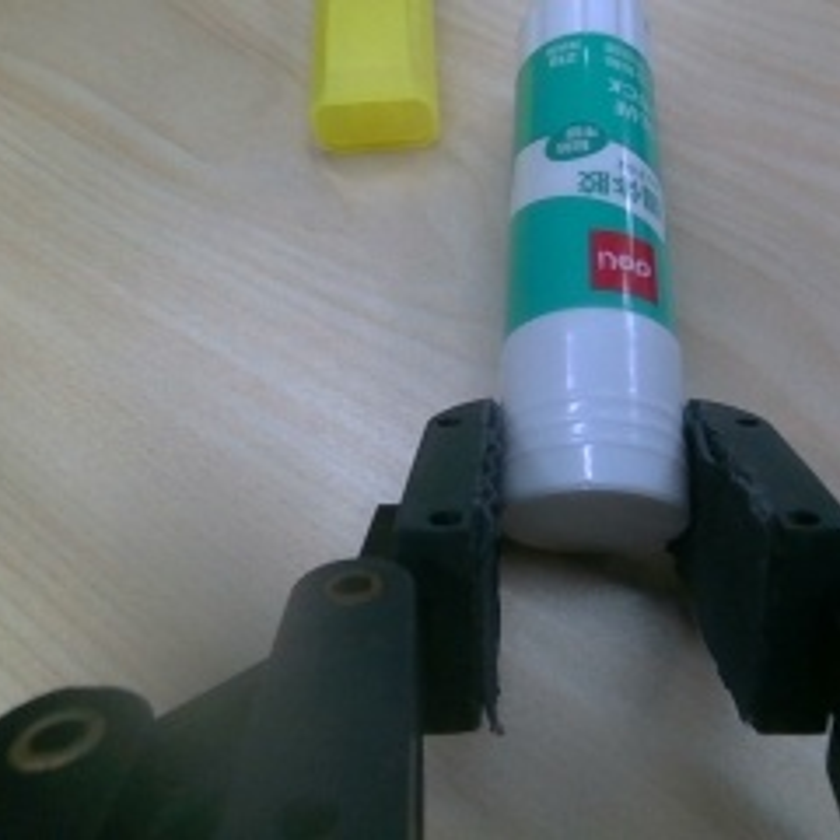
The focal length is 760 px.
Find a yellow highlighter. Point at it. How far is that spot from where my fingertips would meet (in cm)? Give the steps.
Where the fingertips would meet: pixel (583, 463), depth ≈ 11.2 cm
Yellow highlighter: pixel (372, 113), depth ≈ 14.0 cm
Ahead = object depth − fingertip depth = 14.0 − 11.2 = 2.8 cm
Right of the fingertips ≈ -3.7 cm
Down from the fingertips ≈ -6.3 cm
Straight-line distance = √(ahead² + right² + down²) = √(2.8² + (-3.7)² + (-6.3)²) = 7.8 cm
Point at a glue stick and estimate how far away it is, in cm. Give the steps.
Position in the image: (589, 390)
Opposite edges: (512, 280), (666, 276)
Size in pixels = √((666 − 512)² + (280 − 276)²) = 154 px
Real size ≈ 1.9 cm
Depth = focal length × real size / size in pixels = 760 × 1.9 / 154 = 9.4 cm
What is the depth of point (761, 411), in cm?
12.2
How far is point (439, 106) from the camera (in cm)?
15.4
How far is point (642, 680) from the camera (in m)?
0.104
